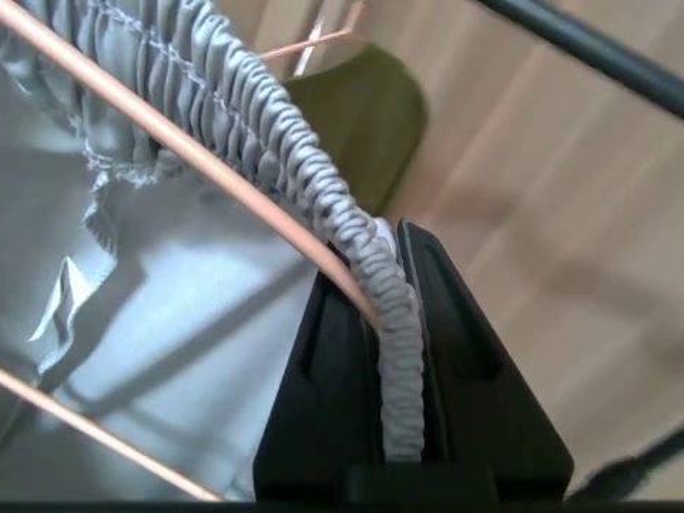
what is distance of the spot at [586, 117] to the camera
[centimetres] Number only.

49.7

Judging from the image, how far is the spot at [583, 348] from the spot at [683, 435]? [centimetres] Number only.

27.3

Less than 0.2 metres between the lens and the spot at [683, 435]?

No.

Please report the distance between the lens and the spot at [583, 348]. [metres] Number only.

0.650

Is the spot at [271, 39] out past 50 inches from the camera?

No.

